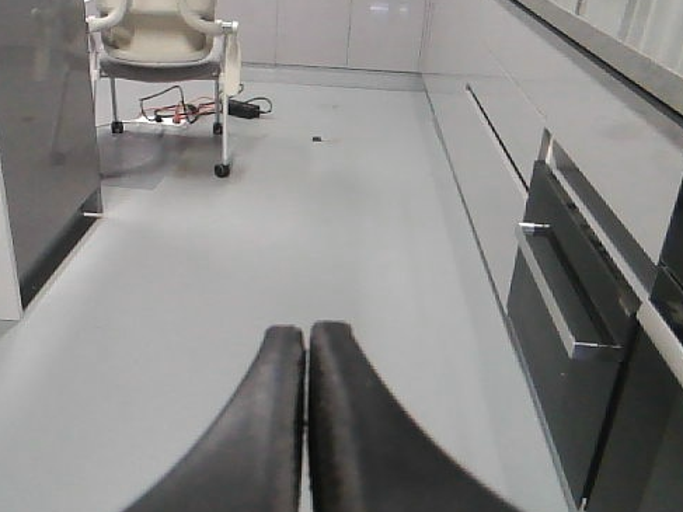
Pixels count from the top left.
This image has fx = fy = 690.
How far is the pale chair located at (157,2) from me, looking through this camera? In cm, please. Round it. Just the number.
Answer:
224
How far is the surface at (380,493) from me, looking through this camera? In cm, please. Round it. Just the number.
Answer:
7
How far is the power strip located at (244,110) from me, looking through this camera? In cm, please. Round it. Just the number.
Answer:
338
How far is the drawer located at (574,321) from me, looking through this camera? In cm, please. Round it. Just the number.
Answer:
116
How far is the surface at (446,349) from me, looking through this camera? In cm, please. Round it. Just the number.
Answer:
173
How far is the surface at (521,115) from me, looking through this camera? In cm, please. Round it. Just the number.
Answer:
168
